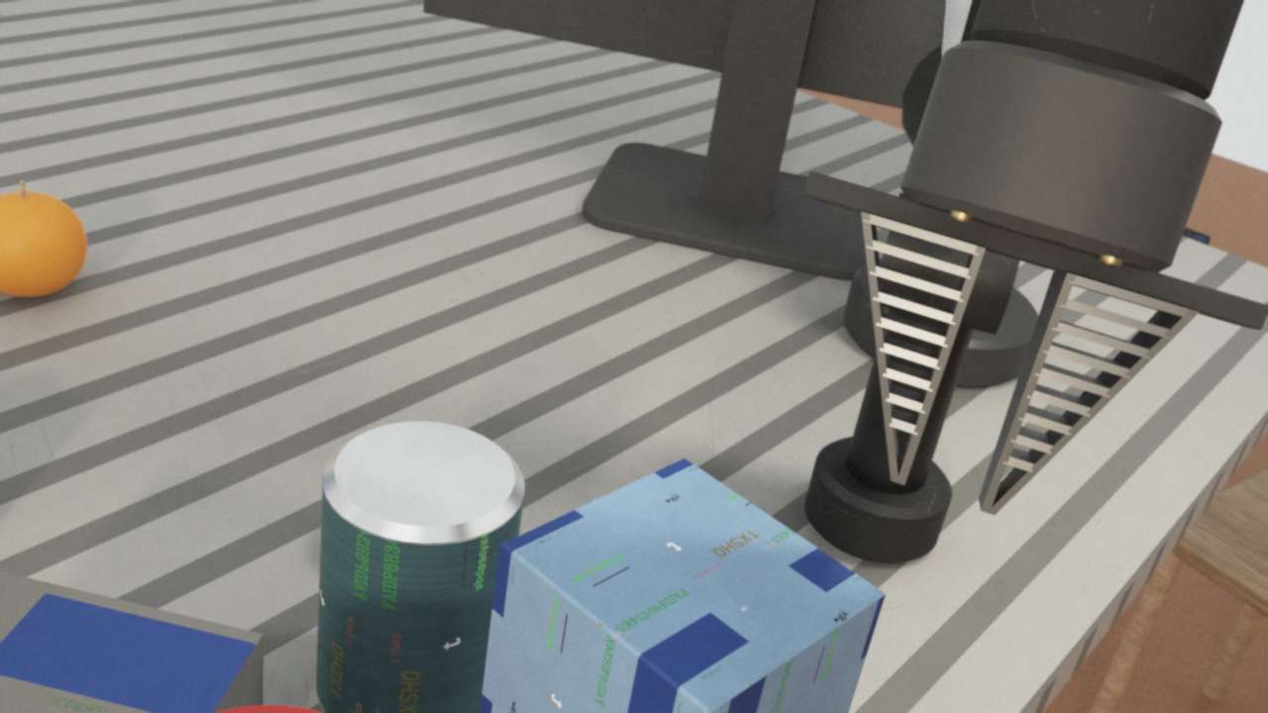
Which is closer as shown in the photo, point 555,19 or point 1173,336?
point 1173,336

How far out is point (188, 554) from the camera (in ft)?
1.92

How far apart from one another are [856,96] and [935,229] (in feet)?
2.20

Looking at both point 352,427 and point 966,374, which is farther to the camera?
point 966,374

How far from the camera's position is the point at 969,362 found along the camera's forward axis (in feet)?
2.66

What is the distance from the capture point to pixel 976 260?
0.985 feet

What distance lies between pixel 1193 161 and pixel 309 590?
41.9 cm

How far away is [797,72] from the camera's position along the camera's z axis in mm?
924

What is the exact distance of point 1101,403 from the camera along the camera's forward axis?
30.0 cm

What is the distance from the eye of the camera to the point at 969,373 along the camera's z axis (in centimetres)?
81.4

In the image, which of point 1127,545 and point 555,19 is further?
point 555,19

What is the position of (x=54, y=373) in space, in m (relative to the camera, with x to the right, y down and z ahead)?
(-0.308, 0.009, 0.691)

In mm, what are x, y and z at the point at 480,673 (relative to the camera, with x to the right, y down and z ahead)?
(-59, 122, 499)

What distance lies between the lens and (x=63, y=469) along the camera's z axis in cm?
62.3

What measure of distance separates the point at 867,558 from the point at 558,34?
50.1 cm

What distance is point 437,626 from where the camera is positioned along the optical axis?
47.1 cm

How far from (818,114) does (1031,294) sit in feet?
1.20
